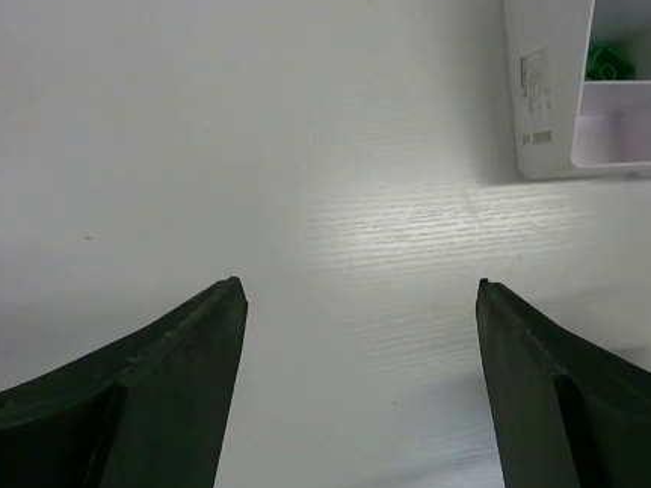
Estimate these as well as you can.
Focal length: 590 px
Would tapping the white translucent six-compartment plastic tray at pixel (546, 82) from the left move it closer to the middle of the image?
no
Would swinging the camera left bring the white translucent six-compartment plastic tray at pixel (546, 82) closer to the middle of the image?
no
